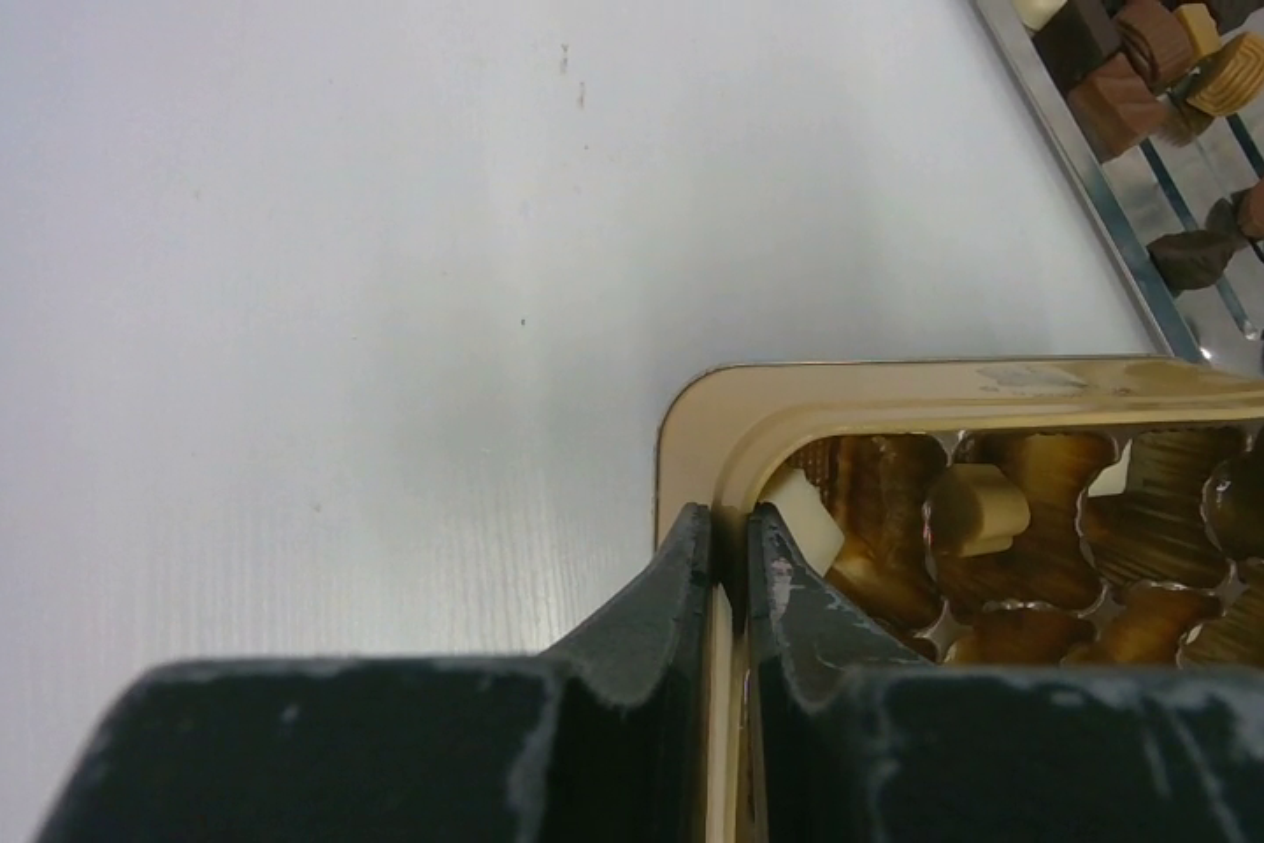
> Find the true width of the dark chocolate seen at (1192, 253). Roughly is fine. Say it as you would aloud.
Three centimetres
